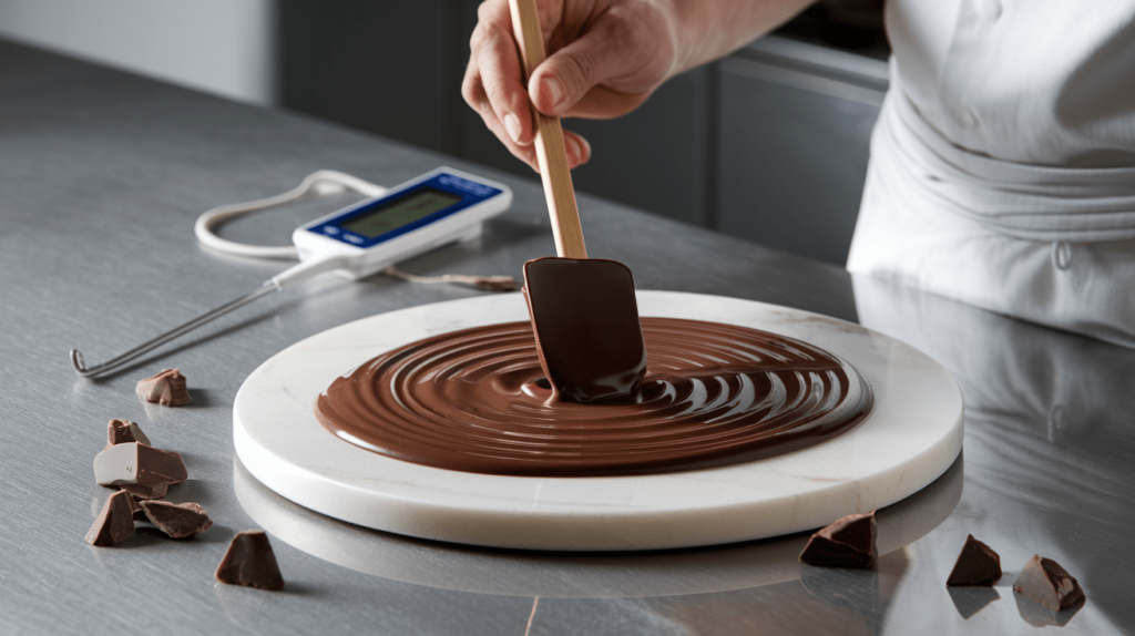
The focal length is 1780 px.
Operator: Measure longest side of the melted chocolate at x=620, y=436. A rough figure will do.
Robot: I'd put the melted chocolate at x=620, y=436 at 248mm.
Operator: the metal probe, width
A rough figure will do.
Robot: About 5mm across.
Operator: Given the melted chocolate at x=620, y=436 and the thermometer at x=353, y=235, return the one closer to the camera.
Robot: Looks like the melted chocolate.
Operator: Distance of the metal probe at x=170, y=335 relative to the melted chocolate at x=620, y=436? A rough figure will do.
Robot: Roughly 267mm.
